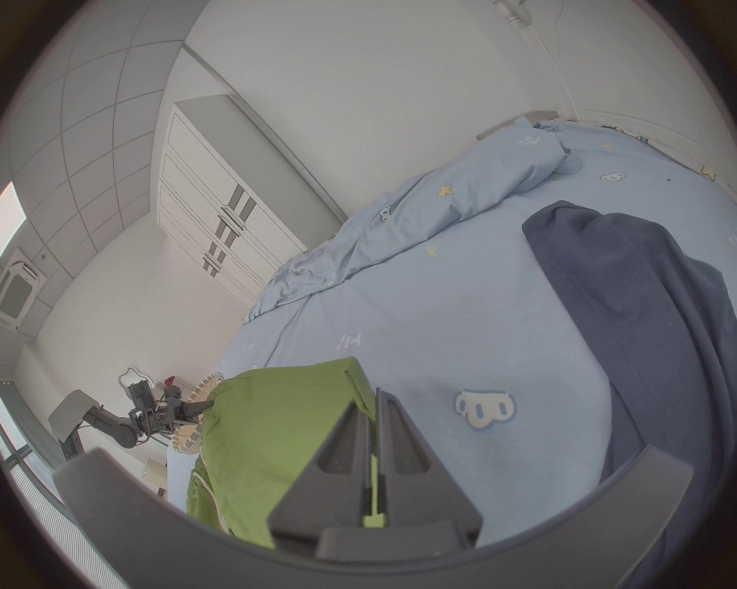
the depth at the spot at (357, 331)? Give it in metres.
0.336
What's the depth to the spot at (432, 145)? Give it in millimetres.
1032
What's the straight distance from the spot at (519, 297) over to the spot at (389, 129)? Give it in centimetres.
135.7
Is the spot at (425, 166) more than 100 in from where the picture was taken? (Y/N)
N
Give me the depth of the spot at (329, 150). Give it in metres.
1.234
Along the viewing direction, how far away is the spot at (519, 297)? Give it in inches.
7.3
